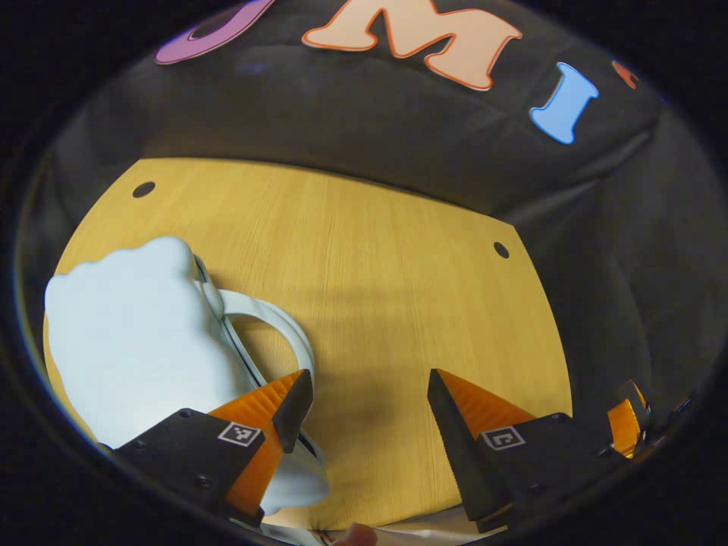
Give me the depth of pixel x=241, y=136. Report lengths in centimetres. about 37.5 cm
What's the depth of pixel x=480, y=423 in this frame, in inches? about 3.1 in
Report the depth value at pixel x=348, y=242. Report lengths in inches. about 15.6 in
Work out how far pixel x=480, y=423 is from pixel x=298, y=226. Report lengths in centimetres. about 38.3 cm
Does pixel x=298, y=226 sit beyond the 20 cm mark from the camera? yes
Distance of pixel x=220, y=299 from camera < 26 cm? yes
